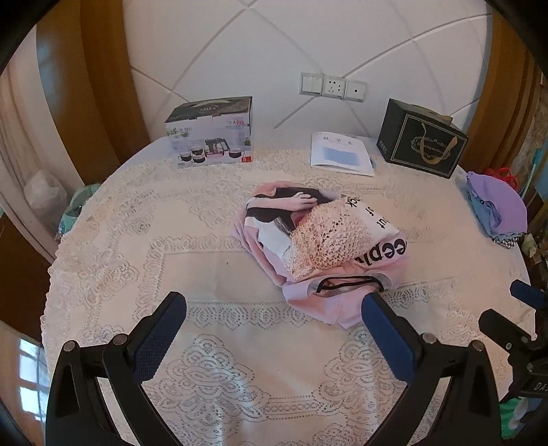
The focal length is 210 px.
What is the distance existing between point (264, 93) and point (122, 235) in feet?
1.94

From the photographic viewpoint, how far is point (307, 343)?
260 millimetres

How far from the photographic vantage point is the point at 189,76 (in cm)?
51.7

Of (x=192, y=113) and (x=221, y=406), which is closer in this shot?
(x=221, y=406)

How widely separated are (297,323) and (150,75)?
32.74 inches

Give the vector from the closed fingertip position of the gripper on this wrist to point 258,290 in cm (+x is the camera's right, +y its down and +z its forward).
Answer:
(-2.5, 5.5, 18.3)

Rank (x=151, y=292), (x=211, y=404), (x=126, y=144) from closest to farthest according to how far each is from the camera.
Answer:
(x=211, y=404) < (x=151, y=292) < (x=126, y=144)

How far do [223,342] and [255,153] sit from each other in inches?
17.85

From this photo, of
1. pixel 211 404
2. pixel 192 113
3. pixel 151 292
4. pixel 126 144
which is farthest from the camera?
pixel 126 144

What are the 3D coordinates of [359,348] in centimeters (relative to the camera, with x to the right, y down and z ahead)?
(11.9, 16.6, 25.0)

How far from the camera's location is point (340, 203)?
25.5cm

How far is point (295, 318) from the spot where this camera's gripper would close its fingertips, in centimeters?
18.1

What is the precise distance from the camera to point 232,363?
24.4 centimetres

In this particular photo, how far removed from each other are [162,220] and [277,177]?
0.884 feet

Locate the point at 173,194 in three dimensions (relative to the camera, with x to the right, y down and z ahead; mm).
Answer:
(-229, -83, 436)

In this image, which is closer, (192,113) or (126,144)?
(192,113)

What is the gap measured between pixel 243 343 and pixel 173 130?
0.46 m

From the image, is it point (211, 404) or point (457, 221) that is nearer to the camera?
point (211, 404)

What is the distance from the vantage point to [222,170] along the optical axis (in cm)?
49.0

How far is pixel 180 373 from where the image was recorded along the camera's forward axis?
22.7cm

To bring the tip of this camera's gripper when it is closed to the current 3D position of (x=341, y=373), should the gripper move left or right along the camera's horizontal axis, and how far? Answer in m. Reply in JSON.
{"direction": "right", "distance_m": 0.090}

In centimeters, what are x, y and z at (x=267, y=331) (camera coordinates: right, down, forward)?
(-1.0, 14.0, 27.4)

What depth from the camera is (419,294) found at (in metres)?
0.29

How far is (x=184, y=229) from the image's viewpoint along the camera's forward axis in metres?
0.38

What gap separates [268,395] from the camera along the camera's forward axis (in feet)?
0.70

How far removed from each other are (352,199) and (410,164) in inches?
16.89

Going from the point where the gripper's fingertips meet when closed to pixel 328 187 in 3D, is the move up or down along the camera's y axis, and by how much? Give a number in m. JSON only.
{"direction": "up", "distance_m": 0.132}
